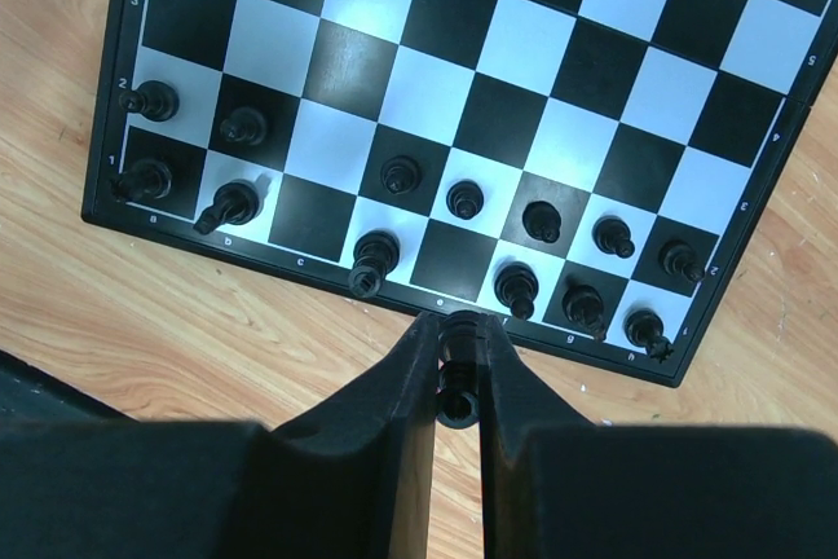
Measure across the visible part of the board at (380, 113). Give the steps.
Physical size: about 28.2 cm
Opposite edges: (101, 76), (781, 167)
Size in pixels = sqrt((781 - 101)^2 + (167 - 76)^2) = 686 px
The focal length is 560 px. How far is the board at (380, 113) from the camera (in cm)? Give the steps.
Distance = focal length * physical size / size in pixels = 560 * 28.2 / 686 = 23.0 cm
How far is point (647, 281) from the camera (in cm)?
25.3
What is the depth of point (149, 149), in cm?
22.5
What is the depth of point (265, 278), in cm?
26.1
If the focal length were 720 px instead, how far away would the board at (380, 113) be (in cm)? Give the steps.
Distance = focal length * physical size / size in pixels = 720 * 28.2 / 686 = 29.6 cm
